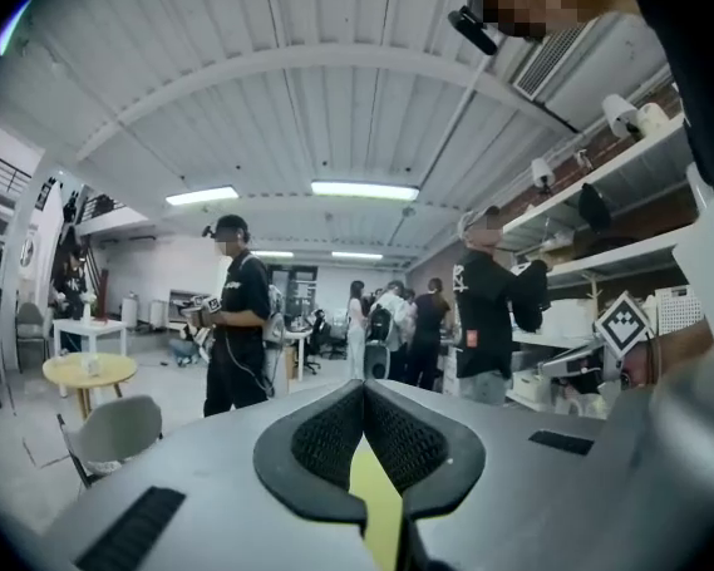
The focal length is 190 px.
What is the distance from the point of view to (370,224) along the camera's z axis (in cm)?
371.5

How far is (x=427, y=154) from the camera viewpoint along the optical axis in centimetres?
184.5

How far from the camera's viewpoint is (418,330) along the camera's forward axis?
2227 millimetres

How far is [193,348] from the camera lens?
2.722 m

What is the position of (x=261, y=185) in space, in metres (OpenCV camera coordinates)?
(-1.406, -1.482, 2.446)

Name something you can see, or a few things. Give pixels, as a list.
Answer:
- yellow-green fabric tablecloth (377, 502)

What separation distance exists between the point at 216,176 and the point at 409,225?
11.296ft

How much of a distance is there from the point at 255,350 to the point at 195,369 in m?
2.696

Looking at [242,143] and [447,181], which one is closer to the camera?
[242,143]

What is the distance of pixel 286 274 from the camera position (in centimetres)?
518.9

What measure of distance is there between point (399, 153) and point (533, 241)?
169.2cm

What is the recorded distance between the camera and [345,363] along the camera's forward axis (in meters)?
4.039

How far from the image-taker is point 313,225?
12.664 feet

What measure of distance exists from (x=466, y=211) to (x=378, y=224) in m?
1.661

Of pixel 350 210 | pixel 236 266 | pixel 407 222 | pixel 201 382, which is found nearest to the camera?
pixel 236 266

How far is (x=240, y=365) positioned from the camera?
0.908m

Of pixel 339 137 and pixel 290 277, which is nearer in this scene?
pixel 339 137

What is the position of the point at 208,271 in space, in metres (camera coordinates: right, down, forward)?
(-3.441, -0.324, 3.774)
